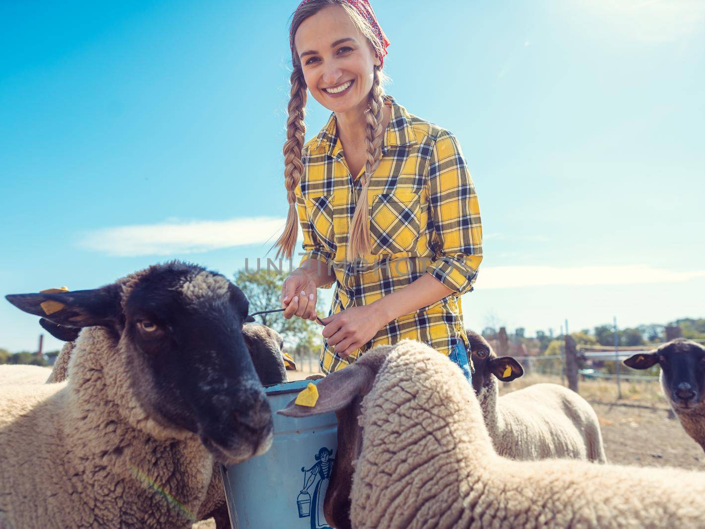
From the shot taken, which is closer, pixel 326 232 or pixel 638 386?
pixel 326 232

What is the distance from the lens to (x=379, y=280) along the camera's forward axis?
252 centimetres

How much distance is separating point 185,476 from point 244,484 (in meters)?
0.51

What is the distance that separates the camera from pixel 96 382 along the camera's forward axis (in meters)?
2.41

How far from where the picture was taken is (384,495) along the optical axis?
1779mm

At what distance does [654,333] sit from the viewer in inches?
3006

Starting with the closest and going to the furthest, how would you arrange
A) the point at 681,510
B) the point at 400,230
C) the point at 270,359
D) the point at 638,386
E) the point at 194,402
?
the point at 681,510 → the point at 194,402 → the point at 400,230 → the point at 270,359 → the point at 638,386

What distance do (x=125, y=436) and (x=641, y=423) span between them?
1135cm

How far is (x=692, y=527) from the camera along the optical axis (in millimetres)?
1238

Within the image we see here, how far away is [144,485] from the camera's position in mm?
2281

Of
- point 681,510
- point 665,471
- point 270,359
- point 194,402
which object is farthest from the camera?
point 270,359

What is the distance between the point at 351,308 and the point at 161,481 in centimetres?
120

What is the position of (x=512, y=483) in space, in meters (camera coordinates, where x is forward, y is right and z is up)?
(1.57, 0.51, -0.70)

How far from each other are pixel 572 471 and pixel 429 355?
657mm

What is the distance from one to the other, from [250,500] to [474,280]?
4.60 feet

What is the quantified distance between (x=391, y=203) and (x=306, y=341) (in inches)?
1222

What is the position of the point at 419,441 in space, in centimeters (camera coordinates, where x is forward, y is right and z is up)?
(183, 25, -65)

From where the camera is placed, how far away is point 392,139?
8.19 ft

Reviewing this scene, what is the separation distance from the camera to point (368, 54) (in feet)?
8.25

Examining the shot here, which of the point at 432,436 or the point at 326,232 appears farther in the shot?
the point at 326,232

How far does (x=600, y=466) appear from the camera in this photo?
164cm

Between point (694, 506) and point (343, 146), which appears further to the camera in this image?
point (343, 146)

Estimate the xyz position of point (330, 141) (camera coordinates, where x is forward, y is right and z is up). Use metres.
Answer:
(2.76, -0.12, 0.69)
